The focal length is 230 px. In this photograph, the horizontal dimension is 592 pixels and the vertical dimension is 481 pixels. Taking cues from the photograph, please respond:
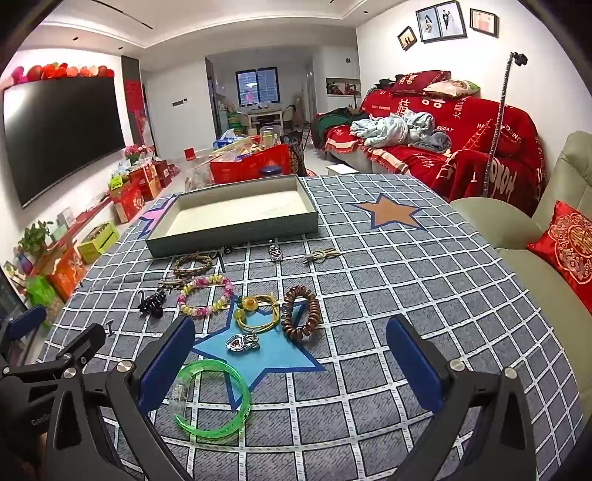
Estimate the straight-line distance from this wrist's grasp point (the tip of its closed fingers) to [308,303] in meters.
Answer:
0.113

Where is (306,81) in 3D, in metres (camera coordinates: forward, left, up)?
(4.928, -0.445, 4.670)

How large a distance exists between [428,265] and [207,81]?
517.7 centimetres

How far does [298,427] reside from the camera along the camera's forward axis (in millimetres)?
140

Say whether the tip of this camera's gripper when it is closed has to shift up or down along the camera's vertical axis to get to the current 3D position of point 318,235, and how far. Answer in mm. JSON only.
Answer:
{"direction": "up", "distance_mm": 65}

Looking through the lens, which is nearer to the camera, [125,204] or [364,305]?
[364,305]

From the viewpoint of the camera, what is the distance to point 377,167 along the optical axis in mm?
1452

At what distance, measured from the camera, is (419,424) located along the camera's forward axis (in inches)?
4.80

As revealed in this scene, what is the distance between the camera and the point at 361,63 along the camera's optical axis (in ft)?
8.568

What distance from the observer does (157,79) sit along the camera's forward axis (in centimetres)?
310.2

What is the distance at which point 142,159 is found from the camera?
2.107 meters

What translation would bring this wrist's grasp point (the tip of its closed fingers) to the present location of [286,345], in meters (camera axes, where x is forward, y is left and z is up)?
(0.076, 0.004, -0.052)

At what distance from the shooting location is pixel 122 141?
83.69 inches

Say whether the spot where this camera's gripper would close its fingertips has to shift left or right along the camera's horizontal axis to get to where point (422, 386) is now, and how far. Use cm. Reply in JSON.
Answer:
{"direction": "right", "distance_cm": 4.9}

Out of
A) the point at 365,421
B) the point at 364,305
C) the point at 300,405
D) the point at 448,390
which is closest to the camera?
the point at 448,390

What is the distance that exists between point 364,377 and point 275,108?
6.515 metres

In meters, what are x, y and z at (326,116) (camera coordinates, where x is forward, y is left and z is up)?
(2.565, -0.473, 1.783)

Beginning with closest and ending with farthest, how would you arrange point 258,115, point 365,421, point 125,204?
point 365,421, point 125,204, point 258,115

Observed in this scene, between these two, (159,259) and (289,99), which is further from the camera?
(289,99)

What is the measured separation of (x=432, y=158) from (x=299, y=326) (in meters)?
1.337

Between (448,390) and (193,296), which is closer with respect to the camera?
(448,390)

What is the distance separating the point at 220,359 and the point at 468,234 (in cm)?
43.7

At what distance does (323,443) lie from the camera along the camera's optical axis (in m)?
0.126

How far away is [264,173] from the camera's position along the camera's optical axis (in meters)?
0.870

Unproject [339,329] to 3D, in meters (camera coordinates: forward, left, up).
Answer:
(0.216, -0.049, -0.076)

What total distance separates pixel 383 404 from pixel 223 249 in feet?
0.990

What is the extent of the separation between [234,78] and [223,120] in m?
1.303
